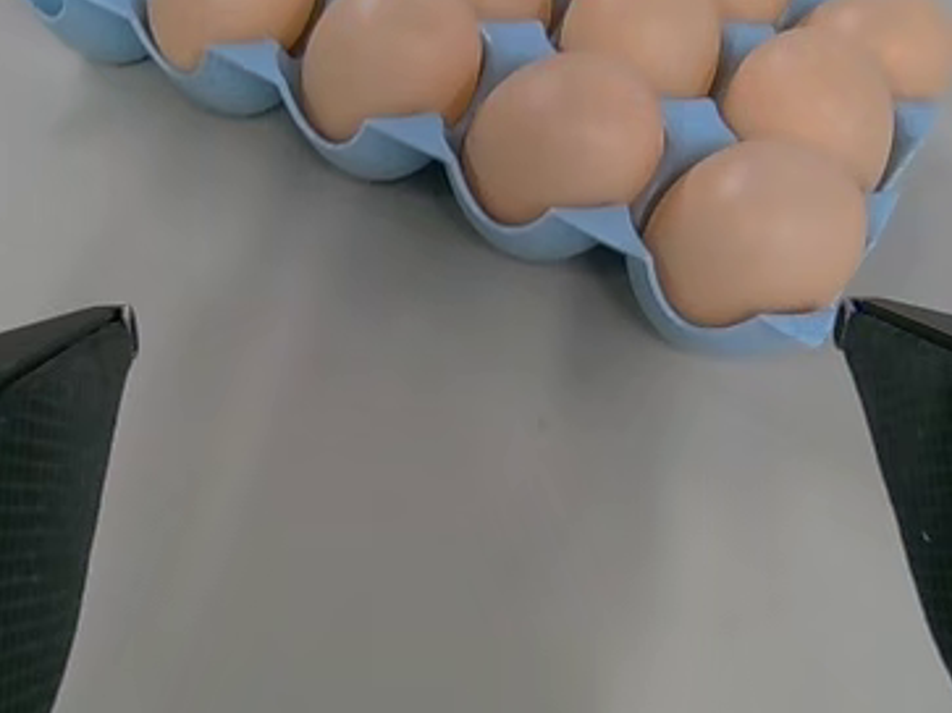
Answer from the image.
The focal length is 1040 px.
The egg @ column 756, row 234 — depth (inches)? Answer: 8.8
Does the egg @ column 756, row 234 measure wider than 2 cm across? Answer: Yes
